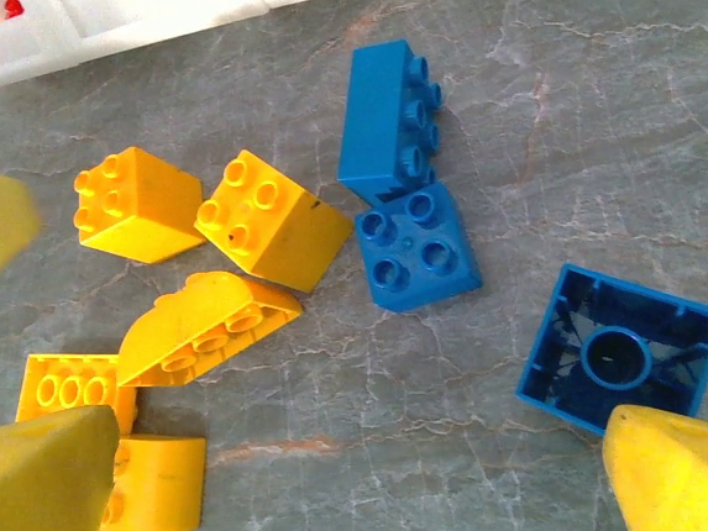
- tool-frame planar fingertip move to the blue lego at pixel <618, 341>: Right: 56 millimeters, then up: 8 millimeters
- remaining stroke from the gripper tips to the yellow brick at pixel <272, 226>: 69 millimeters
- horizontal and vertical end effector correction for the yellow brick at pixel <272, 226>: Left: 28 millimeters, then up: 13 millimeters
